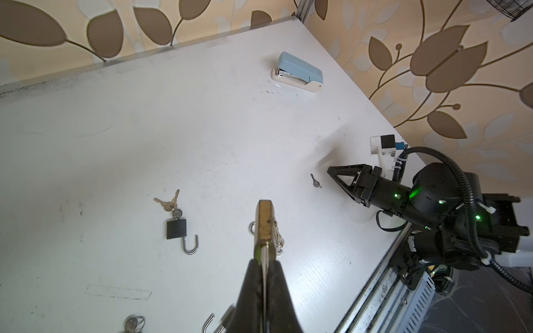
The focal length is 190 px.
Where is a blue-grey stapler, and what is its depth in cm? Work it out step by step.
Location: (293, 72)
Edge pixels: (277, 64), (321, 86)
Span in pixels = sqrt((321 - 277)^2 + (86 - 64)^2) = 49 px
True span ≈ 14.5 cm
Distance = focal length * true span / span in pixels = 190 * 14.5 / 49 = 56.2 cm
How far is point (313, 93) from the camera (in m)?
0.569
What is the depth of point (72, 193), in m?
0.319
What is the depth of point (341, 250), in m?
0.408
